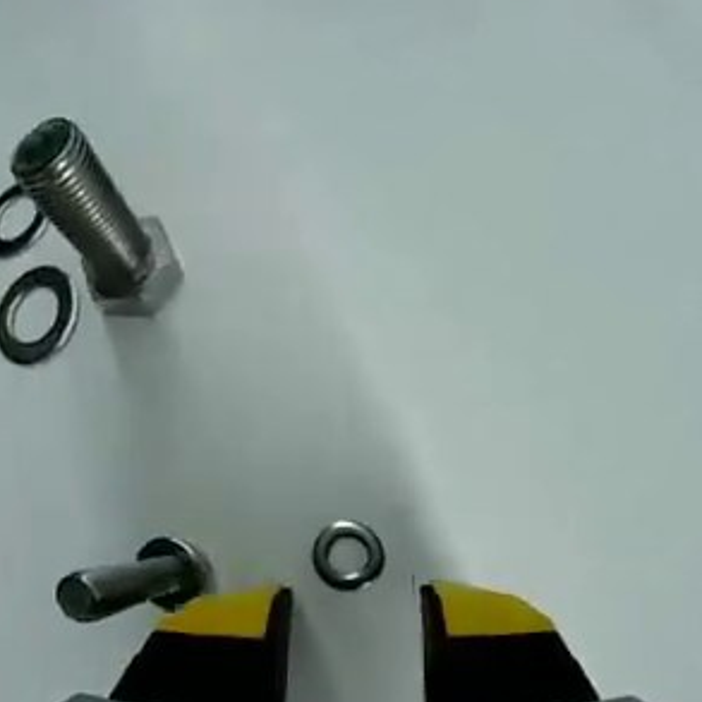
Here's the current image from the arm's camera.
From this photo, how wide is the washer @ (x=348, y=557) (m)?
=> 0.020m
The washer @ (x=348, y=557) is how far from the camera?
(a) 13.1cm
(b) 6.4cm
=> a
